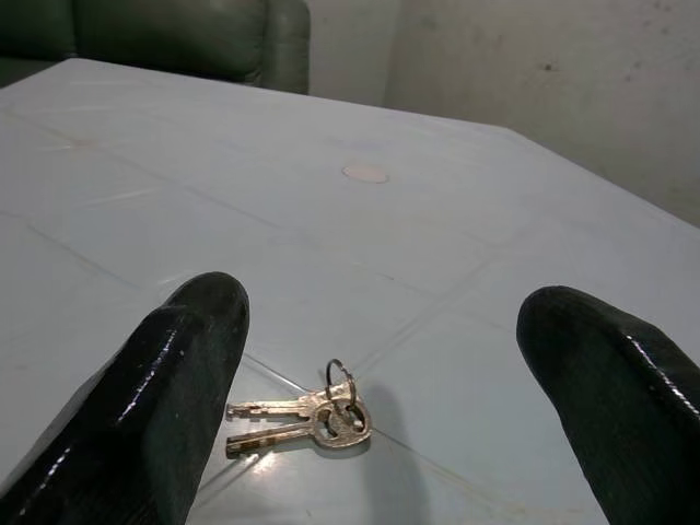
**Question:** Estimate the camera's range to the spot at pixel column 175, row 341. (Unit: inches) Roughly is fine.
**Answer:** 3 in

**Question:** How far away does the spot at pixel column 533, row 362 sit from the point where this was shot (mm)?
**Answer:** 99 mm

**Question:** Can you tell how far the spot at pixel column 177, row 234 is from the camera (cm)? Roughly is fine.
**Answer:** 28 cm

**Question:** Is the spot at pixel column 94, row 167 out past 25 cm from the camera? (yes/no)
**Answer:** Yes

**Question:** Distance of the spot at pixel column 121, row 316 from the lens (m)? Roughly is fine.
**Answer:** 0.21 m

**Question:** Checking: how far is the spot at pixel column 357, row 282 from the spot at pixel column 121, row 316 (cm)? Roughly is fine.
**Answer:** 13 cm

